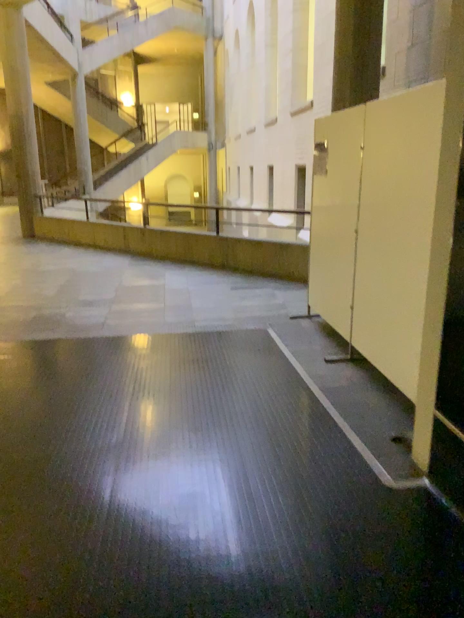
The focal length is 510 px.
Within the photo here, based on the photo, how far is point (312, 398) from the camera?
10.5 ft

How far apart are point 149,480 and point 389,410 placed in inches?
66.7

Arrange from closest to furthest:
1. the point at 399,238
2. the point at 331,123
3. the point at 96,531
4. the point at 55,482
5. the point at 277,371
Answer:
the point at 96,531 → the point at 55,482 → the point at 399,238 → the point at 277,371 → the point at 331,123

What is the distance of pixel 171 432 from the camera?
276cm

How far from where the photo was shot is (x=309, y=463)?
7.93ft

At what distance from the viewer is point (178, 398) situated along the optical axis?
3217 millimetres

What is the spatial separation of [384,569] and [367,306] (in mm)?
2243

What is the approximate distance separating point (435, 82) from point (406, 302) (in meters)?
1.24

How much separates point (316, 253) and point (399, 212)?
1.65 metres

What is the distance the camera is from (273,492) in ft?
7.20

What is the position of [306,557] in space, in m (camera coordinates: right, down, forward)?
(0.26, 0.89, 1.78)

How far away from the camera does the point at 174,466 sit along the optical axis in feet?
7.92

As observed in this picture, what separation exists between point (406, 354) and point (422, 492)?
3.72ft

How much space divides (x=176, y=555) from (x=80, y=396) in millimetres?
1645

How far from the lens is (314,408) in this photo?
305 cm

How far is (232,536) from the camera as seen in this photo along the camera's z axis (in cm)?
192

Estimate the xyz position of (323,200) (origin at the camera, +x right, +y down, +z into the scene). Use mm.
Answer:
(828, -909, 4566)

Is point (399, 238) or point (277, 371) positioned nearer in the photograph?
point (399, 238)

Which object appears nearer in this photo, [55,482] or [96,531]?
[96,531]

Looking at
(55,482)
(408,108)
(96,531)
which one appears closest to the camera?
(96,531)

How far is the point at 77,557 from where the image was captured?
1797mm

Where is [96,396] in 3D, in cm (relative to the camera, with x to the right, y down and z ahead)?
(-85, 59, 324)

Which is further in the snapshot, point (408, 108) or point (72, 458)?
point (408, 108)
